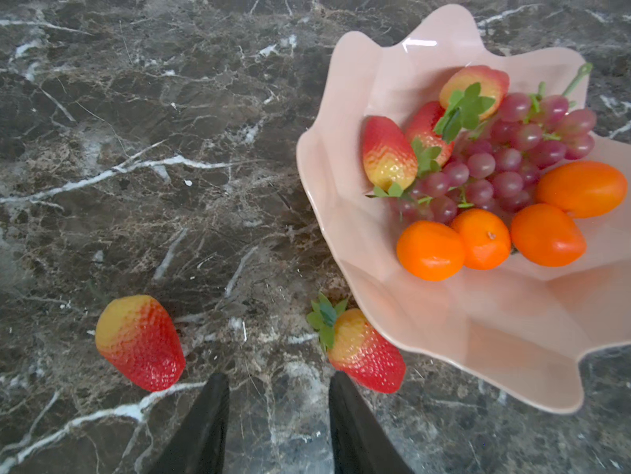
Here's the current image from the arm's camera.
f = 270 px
> In a left-right mirrored copy of the photo, which side of the rim-side strawberry at x=362, y=352 is the outer strawberry at x=141, y=342 on, right or left?
right
> A person stands across from the camera looking straight at it. To that person, is the rim-side strawberry at x=362, y=352 on the left or right side of the outer strawberry at x=141, y=342?
left
